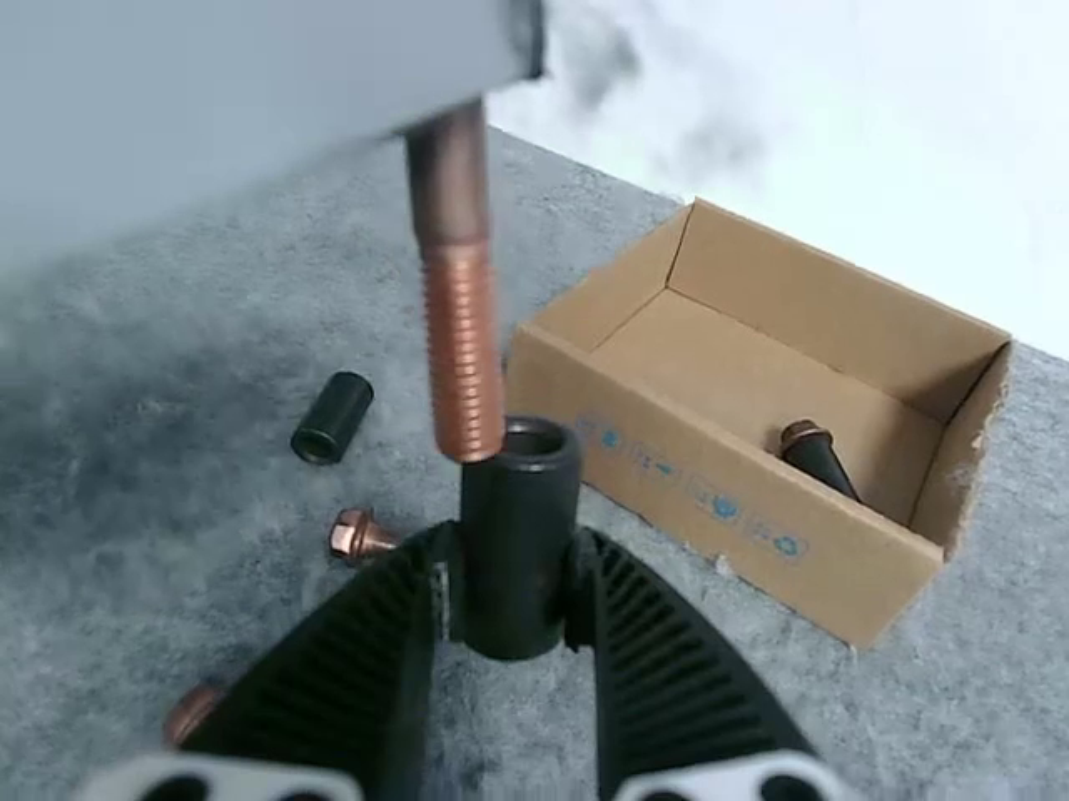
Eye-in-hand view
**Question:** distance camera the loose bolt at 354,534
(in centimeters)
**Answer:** Its depth is about 22.9 centimeters.

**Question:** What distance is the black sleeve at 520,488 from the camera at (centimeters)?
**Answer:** Estimated at 11.6 centimeters.

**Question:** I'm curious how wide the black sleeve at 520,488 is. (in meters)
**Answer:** About 0.019 meters, judging by the image.

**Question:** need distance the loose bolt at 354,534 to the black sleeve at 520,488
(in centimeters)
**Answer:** 12.8 centimeters or so.

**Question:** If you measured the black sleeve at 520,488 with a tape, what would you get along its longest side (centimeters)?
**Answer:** My estimate is 4.1 centimeters.

